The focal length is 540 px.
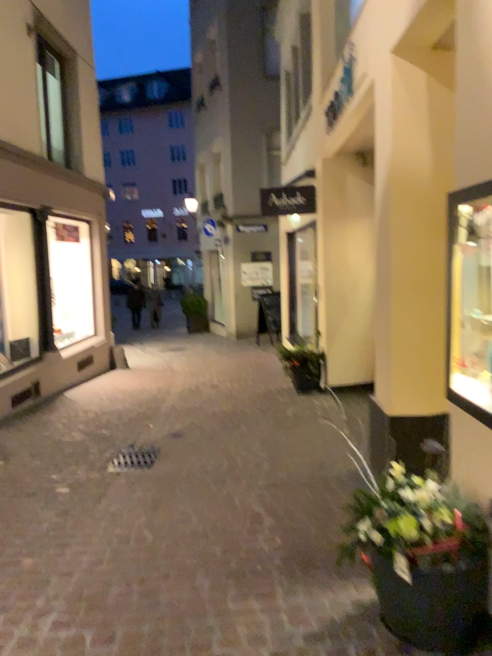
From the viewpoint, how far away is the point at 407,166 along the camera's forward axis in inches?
130

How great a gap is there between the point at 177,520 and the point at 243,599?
92 centimetres

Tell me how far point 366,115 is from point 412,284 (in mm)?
1209

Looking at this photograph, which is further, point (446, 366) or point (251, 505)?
point (251, 505)

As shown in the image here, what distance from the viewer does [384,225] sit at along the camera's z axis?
11.4 feet

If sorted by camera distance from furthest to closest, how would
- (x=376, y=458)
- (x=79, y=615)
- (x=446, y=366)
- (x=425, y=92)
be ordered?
1. (x=376, y=458)
2. (x=425, y=92)
3. (x=446, y=366)
4. (x=79, y=615)

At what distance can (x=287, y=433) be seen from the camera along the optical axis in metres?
4.67

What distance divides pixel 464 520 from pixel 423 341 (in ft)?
4.81

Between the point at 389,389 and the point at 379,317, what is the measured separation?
0.49 metres

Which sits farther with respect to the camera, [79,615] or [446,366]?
[446,366]

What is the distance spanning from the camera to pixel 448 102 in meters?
3.21

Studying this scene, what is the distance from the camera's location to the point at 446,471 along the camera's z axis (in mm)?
2549

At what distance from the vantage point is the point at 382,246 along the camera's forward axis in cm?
353

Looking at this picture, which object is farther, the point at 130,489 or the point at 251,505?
the point at 130,489

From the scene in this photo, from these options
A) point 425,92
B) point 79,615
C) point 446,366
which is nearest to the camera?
point 79,615

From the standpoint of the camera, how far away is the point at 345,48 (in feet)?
13.6

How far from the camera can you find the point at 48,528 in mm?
3205

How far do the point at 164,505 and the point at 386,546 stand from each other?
1.89 meters

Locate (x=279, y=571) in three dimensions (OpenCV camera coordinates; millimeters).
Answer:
(167, 1216, 2623)

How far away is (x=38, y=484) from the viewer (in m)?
3.87

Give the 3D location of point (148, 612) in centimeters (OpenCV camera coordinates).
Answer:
(-41, 125, 231)

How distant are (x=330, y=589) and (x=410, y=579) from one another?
0.53 m

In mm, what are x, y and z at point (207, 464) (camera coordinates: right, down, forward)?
(-285, 1091, 4125)
